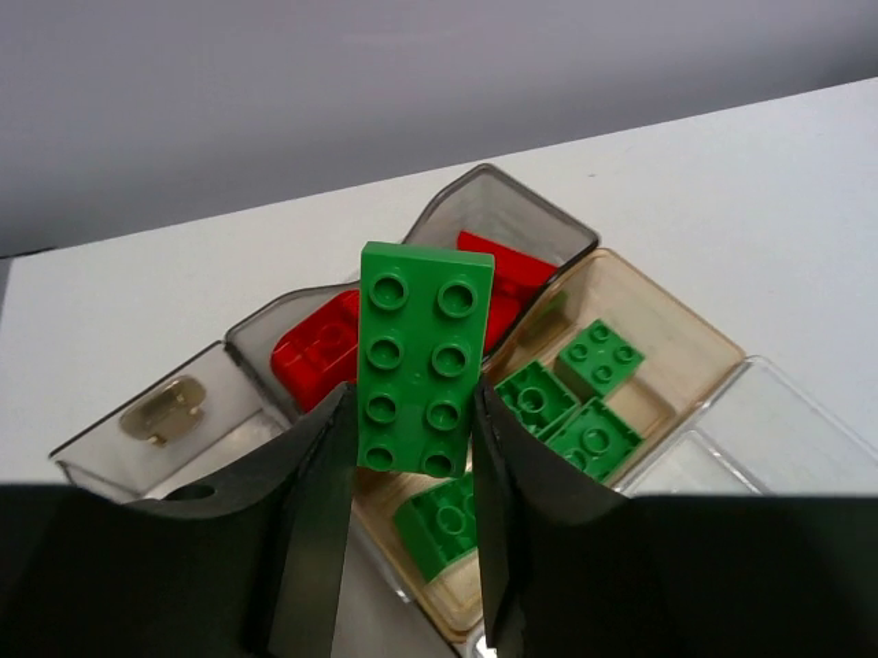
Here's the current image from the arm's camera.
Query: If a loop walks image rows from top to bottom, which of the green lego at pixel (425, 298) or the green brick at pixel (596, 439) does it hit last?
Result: the green brick
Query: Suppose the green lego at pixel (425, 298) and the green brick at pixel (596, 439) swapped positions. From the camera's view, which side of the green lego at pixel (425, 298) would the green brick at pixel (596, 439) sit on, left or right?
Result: left
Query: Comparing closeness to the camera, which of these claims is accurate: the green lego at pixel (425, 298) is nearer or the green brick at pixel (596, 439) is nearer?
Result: the green lego is nearer
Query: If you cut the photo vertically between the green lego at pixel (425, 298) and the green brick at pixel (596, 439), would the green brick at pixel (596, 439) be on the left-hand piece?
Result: no
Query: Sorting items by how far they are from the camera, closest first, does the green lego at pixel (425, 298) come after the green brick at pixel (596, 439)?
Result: no
